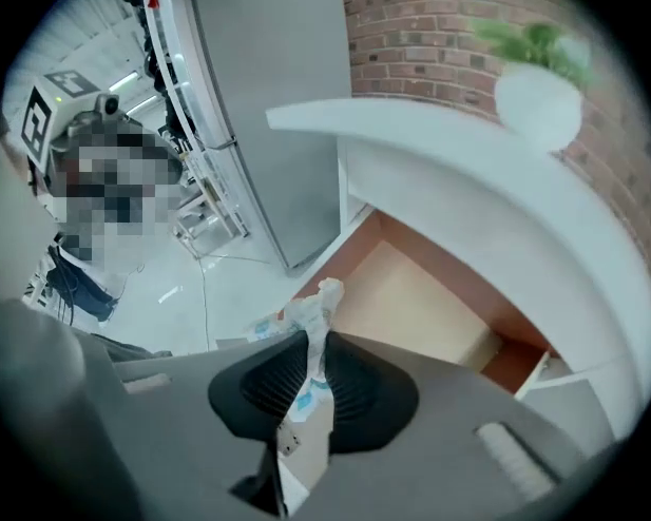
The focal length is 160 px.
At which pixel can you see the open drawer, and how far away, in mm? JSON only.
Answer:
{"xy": [417, 302], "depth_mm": 226}

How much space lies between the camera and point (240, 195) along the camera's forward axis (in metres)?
0.484

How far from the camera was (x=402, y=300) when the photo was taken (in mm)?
235

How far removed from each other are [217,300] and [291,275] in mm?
470

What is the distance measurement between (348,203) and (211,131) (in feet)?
1.416

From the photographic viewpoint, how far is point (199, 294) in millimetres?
836

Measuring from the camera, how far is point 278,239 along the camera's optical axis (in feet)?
2.249

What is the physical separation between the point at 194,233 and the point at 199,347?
102.0 centimetres

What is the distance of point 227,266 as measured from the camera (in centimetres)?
95.5

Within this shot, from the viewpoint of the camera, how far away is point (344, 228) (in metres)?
0.211

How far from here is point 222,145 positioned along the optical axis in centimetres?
32.3

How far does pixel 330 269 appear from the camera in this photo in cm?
22.7

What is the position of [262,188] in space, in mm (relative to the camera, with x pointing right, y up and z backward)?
(-215, 245, -490)

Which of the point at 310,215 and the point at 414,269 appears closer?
the point at 414,269

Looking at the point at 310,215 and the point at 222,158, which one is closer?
the point at 222,158

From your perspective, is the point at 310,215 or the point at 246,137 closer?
the point at 246,137

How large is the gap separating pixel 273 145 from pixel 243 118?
0.411 feet

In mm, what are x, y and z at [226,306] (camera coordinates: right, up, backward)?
(-556, -262, -794)
